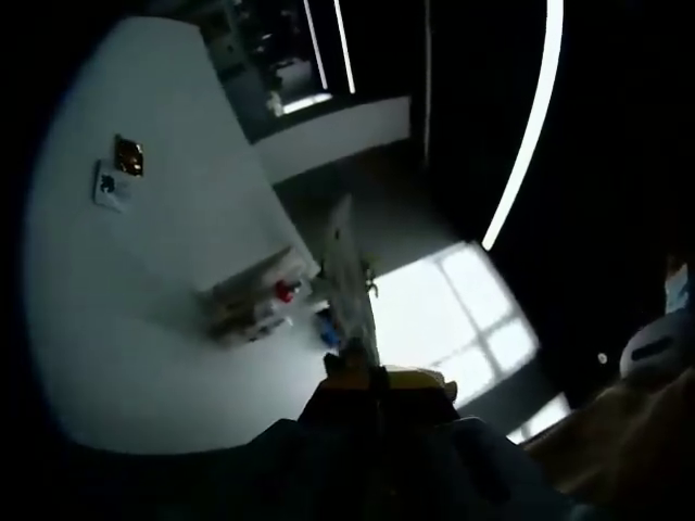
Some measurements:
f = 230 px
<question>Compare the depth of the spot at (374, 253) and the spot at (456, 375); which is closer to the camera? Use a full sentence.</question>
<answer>Checking the spot at (374, 253) against the spot at (456, 375), the one with less depth is the spot at (456, 375).</answer>
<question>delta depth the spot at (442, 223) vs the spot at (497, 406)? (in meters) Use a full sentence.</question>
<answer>The camera's distance to the spot at (442, 223) is greater than its distance to the spot at (497, 406) by 1.15 m.</answer>
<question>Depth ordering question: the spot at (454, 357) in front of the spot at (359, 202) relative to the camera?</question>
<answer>yes</answer>
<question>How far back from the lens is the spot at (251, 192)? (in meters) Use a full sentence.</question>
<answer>The camera's distance to the spot at (251, 192) comes out to 0.74 m.</answer>
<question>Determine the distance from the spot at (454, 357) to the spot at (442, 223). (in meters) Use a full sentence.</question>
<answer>As the crow flies, the spot at (454, 357) to the spot at (442, 223) is 1.72 m.</answer>
